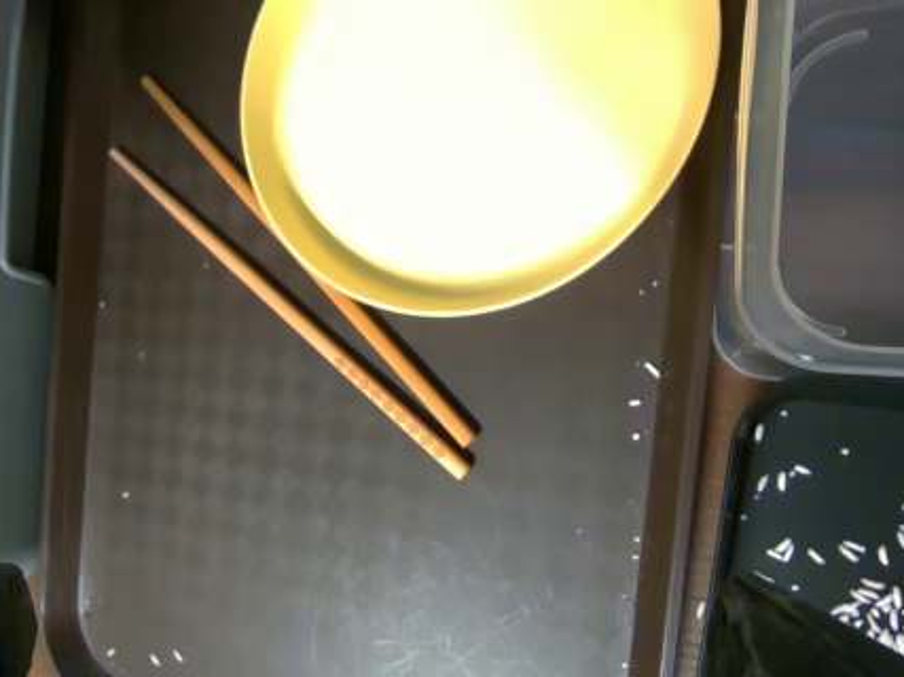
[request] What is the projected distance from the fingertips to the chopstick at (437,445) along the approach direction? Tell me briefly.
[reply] About 17.4 cm, forward only.
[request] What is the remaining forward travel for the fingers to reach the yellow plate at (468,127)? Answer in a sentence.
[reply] It's 22.3 cm.
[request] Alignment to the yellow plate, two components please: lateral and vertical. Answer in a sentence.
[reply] Correction is 4.2 cm right and 4.8 cm up.
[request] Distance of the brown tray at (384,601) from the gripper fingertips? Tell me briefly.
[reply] Something like 20.9 cm.
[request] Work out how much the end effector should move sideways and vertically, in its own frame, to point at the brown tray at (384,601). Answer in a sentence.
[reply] The sideways and vertical offset from the gripper's axis to the brown tray at (384,601) is 0.9 cm right and 13.9 cm down.
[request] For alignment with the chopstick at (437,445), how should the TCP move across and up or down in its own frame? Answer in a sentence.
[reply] The in-plane displacement from the gripper axis to the chopstick at (437,445) amounts to 3.0 cm right and 7.1 cm down.
